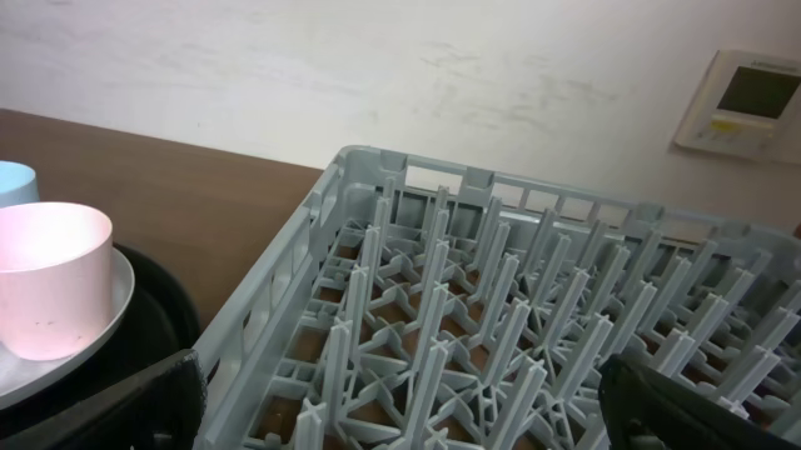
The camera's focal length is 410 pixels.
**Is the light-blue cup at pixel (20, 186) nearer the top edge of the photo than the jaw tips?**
Yes

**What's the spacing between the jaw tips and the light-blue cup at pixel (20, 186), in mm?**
Approx. 327 mm

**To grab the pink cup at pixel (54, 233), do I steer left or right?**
Left

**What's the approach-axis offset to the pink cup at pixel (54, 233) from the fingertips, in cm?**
Approx. 17.1 cm

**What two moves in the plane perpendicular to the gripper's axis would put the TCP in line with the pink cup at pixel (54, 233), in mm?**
Left by 232 mm; down by 47 mm

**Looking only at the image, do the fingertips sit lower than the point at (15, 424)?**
No

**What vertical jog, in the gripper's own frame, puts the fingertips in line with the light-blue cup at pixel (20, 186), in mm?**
Down by 22 mm

